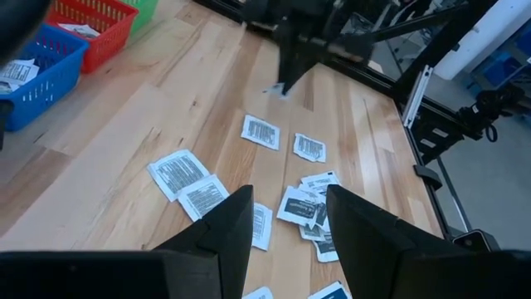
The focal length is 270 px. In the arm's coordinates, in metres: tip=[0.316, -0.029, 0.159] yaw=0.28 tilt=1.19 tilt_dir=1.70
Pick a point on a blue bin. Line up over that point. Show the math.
Blue bin: at (56, 49)
Going straight down, the gripper lands: below the image
Gap right in the image ≈ -0.217 m
Gap up in the image ≈ 0.223 m
Image right, in the arm's axes = (cos(yaw), sin(yaw)) = (cos(0.28), sin(0.28)) = (0.961, 0.276)
Image up, in the arm's axes = (-sin(yaw), cos(yaw)) = (-0.276, 0.961)
Move = gap right * image right + gap up * image up = -0.217 * (0.961, 0.276) + 0.223 * (-0.276, 0.961) = (-0.270, 0.154) m
Target = tip + move = (0.316, -0.029) + (-0.270, 0.154) = (0.046, 0.125) m
Distance to move = sqrt((-0.270)^2 + 0.154^2) = 0.311 m
Already lined up (within 0.02 m)? 0.311 >= 0.02, so no
